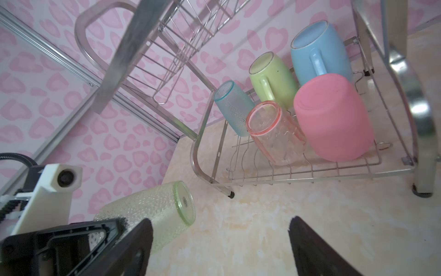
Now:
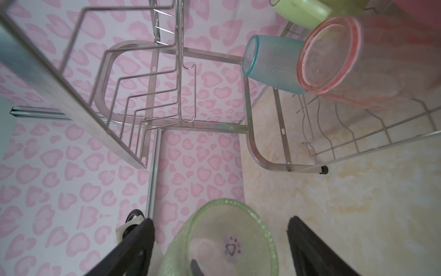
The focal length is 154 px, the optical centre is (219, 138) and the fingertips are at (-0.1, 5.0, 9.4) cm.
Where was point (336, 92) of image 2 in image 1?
[260, 140]
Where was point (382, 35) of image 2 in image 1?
[288, 124]
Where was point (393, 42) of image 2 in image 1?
[290, 130]
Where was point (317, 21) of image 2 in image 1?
[266, 99]
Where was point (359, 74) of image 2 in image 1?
[273, 136]
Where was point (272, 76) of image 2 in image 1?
[230, 112]
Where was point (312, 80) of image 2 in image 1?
[251, 126]
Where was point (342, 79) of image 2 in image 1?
[265, 133]
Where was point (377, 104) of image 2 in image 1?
[275, 159]
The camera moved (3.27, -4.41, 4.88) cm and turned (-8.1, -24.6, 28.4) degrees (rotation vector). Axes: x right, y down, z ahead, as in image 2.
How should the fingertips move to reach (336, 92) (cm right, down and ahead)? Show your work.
In image 1: (260, 140)
Lens distortion: small, but non-square pixels can throw off triangulation
Estimated depth ≈ 14.6 cm
Right of the camera ≈ 11.1 cm
Down from the camera ≈ -4.1 cm
From the fingertips = (right, down, depth) - fingertips = (11.1, -4.1, 14.6) - (-0.1, 5.0, 9.4) = (11.2, -9.1, 5.2) cm
Would the fingertips close on that exact spot? no
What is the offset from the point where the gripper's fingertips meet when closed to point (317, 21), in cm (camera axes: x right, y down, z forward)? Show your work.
In image 1: (266, 99)
Lens distortion: small
Corrected for the turn = (266, 99) rotated by (8.1, 24.6, -28.4) degrees = (316, 20)
Disparity in x = 316 - 317 = -1 px, too small to triangulate
Estimated depth ≈ 20.2 cm
Right of the camera ≈ 12.9 cm
Down from the camera ≈ -14.4 cm
From the fingertips = (right, down, depth) - fingertips = (12.9, -14.4, 20.2) - (-0.1, 5.0, 9.4) = (13.0, -19.4, 10.8) cm
Would the fingertips close on that exact spot? no
